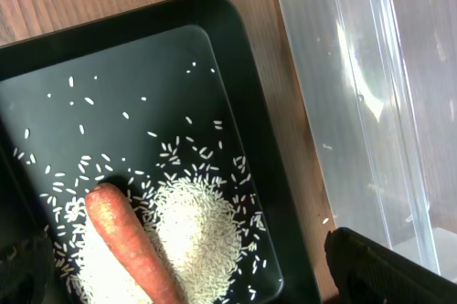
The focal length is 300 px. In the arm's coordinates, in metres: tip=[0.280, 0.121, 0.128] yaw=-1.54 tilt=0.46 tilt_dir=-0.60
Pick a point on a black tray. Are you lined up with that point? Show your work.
Black tray: pixel (127, 54)
Going straight down, the gripper lands at: (136, 168)
Offset right in the picture ≈ -0.006 m
Offset up in the picture ≈ 0.084 m
Picture right, in the arm's axes = (cos(yaw), sin(yaw)) = (cos(-1.54), sin(-1.54)) = (0.031, -1.000)
Picture up, in the arm's axes = (-sin(yaw), cos(yaw)) = (1.000, 0.031)
Move = offset right * picture right + offset up * picture up = -0.006 * (0.031, -1.000) + 0.084 * (1.000, 0.031) = (0.084, 0.009) m
New position = tip + move = (0.280, 0.121) + (0.084, 0.009) = (0.364, 0.130) m
Distance to move = sqrt(0.084^2 + 0.009^2) = 0.084 m
Lined up (within 0.02 m)? 0.084 >= 0.02, so no
